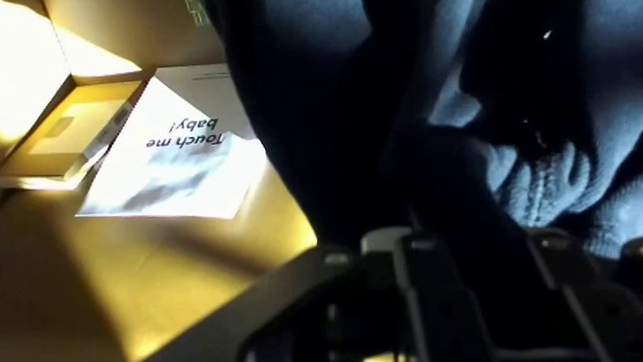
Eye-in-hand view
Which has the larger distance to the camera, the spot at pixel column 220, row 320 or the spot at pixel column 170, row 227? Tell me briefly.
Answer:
the spot at pixel column 170, row 227
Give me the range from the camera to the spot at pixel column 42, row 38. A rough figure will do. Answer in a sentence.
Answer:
It's 109 cm away.
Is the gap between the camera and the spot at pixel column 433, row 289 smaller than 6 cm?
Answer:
No.
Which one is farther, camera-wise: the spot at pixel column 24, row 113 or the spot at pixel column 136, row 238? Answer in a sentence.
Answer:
The spot at pixel column 24, row 113, it's more distant.
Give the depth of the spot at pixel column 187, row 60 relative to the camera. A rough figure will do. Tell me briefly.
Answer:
Close to 98 cm.
